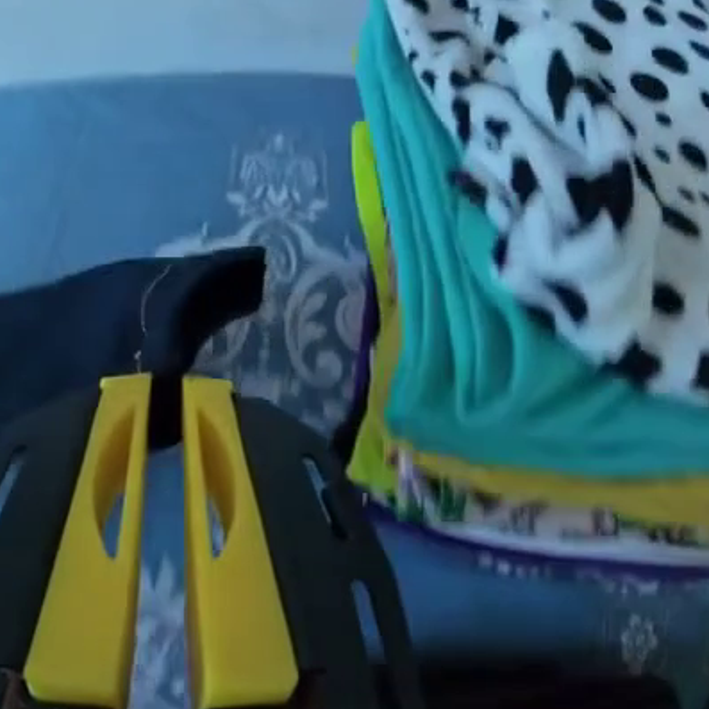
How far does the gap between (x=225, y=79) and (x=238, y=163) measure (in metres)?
0.17

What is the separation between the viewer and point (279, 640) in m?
0.06

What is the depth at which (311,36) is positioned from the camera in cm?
58.6

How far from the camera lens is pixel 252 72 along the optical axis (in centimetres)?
61.8

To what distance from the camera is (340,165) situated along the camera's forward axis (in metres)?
0.55

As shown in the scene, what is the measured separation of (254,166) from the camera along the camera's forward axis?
533 millimetres

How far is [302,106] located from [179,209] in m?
0.23

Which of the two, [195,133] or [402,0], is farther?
[195,133]

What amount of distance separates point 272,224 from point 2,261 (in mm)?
292

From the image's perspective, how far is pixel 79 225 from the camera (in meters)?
0.46

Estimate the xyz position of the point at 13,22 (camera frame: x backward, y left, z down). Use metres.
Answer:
(-0.486, 0.411, -0.476)

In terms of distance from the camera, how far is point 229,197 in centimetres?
50.8

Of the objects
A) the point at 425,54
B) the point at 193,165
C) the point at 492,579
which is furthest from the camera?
the point at 193,165

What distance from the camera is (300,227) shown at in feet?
1.65

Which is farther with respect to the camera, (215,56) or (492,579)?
(215,56)

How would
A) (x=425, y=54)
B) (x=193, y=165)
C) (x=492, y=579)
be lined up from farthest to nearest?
(x=193, y=165) → (x=492, y=579) → (x=425, y=54)

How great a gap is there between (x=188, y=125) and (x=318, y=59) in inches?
8.03

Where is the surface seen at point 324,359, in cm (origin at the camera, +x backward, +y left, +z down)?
(-44.1, 2.6, 0.4)

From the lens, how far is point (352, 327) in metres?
0.46

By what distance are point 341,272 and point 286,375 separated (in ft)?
0.40

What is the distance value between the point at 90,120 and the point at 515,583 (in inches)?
26.75

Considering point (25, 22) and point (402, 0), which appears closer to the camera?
point (402, 0)

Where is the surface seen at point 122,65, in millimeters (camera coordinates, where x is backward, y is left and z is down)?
(-582, 287, -414)
